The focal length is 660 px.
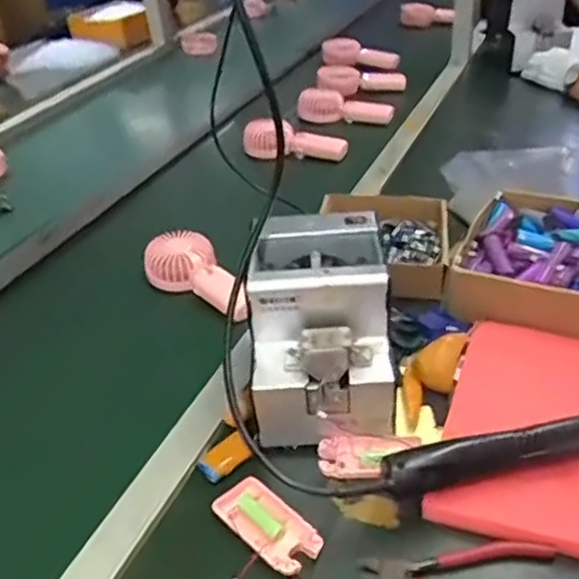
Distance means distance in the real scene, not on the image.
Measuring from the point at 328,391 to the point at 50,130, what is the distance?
129.3cm

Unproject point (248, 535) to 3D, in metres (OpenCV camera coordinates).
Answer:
(-0.032, 0.195, 0.519)

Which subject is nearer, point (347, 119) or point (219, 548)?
point (219, 548)

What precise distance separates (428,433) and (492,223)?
1.011 ft

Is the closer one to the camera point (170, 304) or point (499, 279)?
point (499, 279)

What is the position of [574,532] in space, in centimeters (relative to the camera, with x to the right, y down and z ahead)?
(21.7, 18.5, 48.7)

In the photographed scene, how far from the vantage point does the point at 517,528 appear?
49.6 cm

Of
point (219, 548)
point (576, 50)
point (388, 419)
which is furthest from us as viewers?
point (576, 50)

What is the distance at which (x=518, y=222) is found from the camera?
752 millimetres

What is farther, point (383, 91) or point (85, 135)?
point (85, 135)

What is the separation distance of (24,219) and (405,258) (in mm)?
627

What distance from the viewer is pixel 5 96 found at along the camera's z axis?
156.7 centimetres

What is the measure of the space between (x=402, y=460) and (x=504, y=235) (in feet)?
1.143

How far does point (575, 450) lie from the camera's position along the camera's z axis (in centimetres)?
53.2

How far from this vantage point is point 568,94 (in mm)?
1182

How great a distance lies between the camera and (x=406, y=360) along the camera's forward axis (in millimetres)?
685

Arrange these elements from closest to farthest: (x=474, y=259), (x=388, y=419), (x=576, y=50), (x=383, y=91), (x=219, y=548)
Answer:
(x=219, y=548), (x=388, y=419), (x=474, y=259), (x=576, y=50), (x=383, y=91)

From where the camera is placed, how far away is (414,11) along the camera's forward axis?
1588mm

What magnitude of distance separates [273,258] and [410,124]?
2.443ft

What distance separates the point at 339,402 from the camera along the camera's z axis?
22.19 inches

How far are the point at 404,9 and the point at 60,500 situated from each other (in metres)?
1.345

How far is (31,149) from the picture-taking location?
1.636 metres

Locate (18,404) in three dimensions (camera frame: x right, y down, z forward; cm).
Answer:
(-29.8, 12.7, 73.8)
